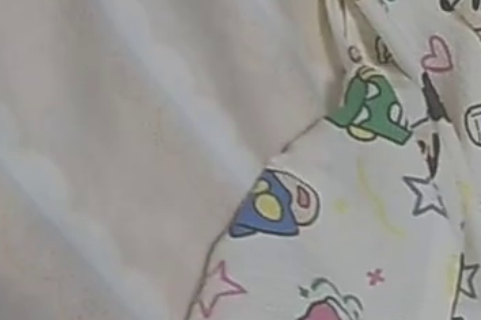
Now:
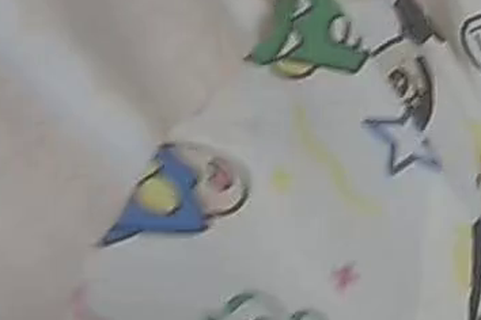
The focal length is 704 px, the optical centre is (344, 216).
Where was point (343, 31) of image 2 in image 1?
[397, 114]
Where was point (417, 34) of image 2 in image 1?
[435, 114]
